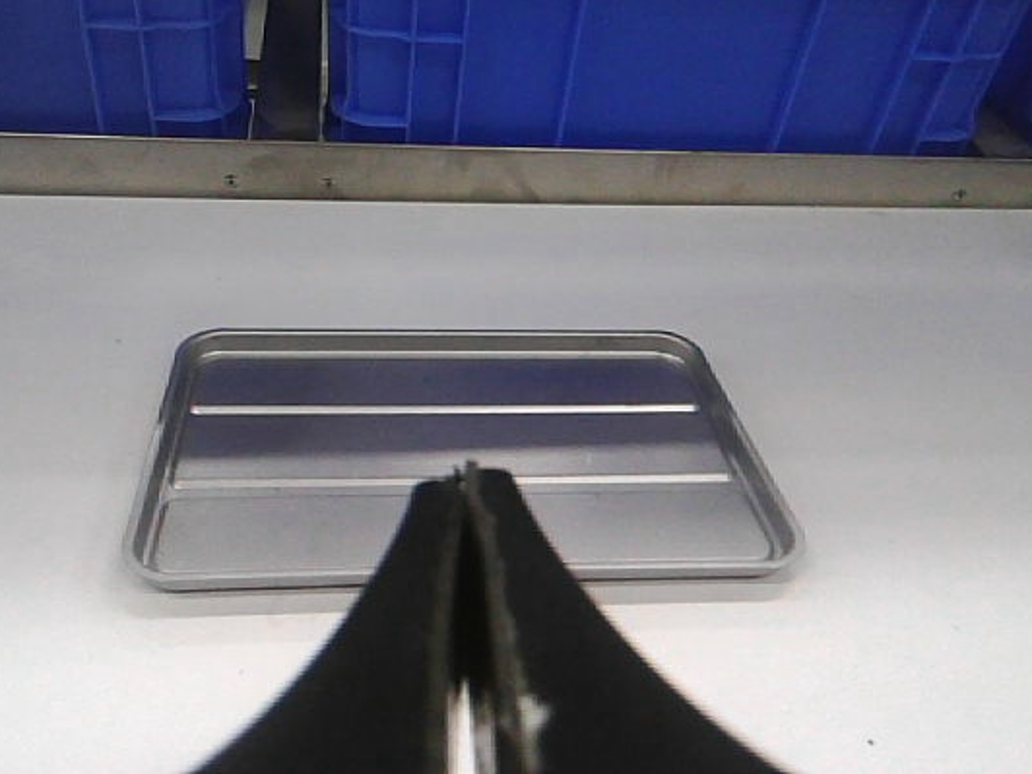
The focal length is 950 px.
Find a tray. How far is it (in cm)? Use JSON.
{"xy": [418, 379], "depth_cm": 42.8}
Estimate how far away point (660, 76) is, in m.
0.57
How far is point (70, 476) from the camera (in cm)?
36.4
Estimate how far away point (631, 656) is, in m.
0.08
